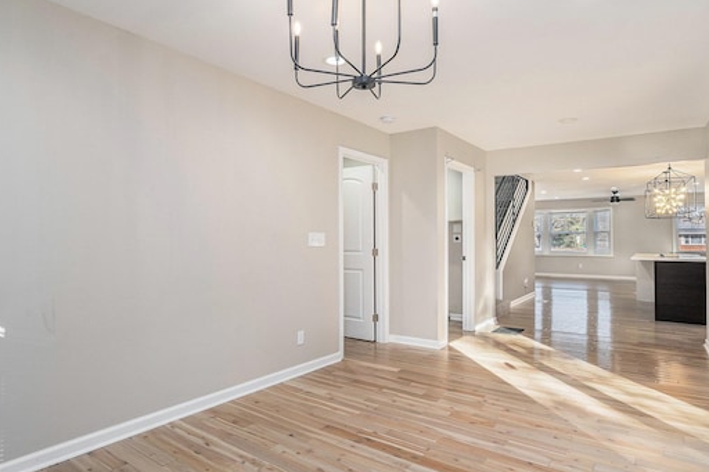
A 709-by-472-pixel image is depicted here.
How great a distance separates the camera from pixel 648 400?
3.26 metres

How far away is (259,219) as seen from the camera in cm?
364

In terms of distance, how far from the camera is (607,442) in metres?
2.62

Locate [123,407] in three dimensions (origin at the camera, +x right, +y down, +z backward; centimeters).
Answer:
(-140, 105, -282)

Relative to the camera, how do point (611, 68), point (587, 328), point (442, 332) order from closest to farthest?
point (611, 68) < point (442, 332) < point (587, 328)

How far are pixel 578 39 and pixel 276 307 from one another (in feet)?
9.79

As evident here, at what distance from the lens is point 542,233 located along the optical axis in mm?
13720

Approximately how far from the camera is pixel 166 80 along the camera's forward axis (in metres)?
3.01

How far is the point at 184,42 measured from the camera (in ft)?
9.58

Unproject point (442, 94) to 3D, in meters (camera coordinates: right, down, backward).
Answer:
(0.77, -1.24, -3.80)

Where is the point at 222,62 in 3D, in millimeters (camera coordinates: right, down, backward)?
(-952, -1257, -3231)

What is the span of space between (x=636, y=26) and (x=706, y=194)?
289 cm

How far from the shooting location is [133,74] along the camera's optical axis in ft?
9.32

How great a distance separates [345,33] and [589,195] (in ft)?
37.7

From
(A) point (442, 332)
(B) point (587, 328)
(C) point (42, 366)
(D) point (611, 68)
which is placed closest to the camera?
(C) point (42, 366)

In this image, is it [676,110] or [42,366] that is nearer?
[42,366]

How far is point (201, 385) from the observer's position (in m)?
3.25

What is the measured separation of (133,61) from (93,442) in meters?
2.30

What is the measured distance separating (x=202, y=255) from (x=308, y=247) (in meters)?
1.10

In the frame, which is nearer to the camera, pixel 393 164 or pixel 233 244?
pixel 233 244

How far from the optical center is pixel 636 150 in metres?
5.10

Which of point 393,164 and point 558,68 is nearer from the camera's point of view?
point 558,68

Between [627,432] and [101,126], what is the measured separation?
147 inches
